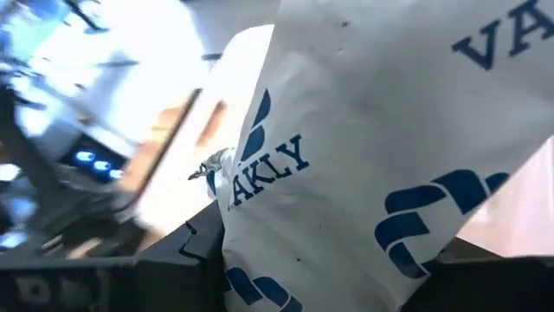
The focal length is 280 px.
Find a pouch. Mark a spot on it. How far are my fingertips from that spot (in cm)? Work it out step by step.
Where the fingertips would meet: at (304, 204), depth ≈ 10.9 cm
Pouch: at (380, 148), depth ≈ 5.2 cm
Forward = object depth − fingertip depth = 5.2 − 10.9 = -5.7 cm
Right of the fingertips ≈ 0.9 cm
Down from the fingertips ≈ -2.0 cm
Total distance = √(forward² + right² + down²) = √((-5.7)² + 0.9² + (-2.0)²) = 6.1 cm
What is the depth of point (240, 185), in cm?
6.5
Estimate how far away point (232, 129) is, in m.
0.39
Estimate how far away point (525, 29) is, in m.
0.04
